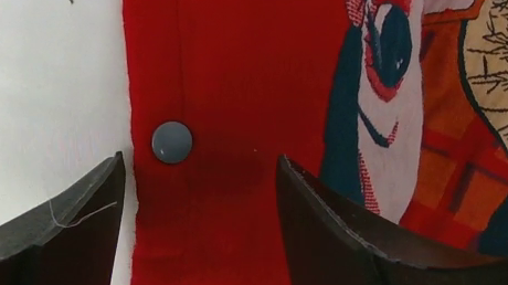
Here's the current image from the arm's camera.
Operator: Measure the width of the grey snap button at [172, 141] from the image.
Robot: 0.6in wide.
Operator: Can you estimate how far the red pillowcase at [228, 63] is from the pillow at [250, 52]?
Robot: It comes to 0.4in.
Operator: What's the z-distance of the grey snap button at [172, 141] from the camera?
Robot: 6.4in from the camera.
